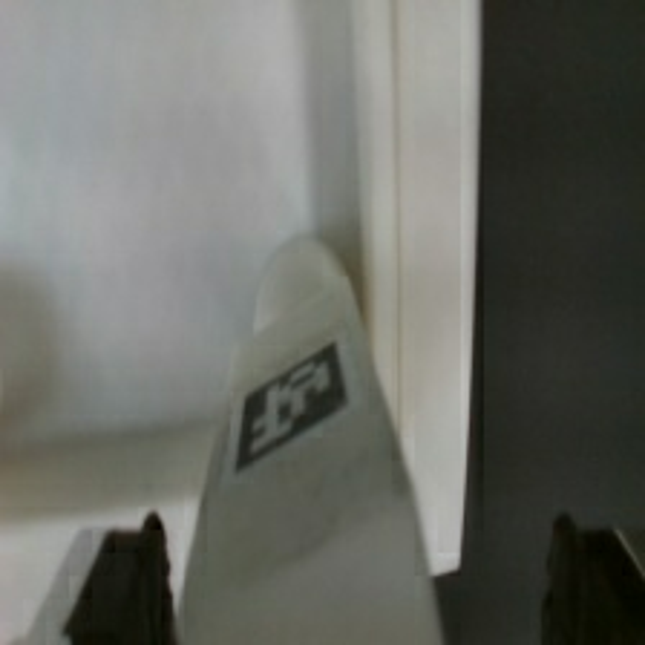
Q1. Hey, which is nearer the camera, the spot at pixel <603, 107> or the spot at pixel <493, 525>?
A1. The spot at pixel <603, 107>.

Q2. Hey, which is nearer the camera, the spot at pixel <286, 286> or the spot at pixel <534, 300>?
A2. The spot at pixel <286, 286>.

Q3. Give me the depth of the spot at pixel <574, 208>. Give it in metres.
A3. 0.16 meters.

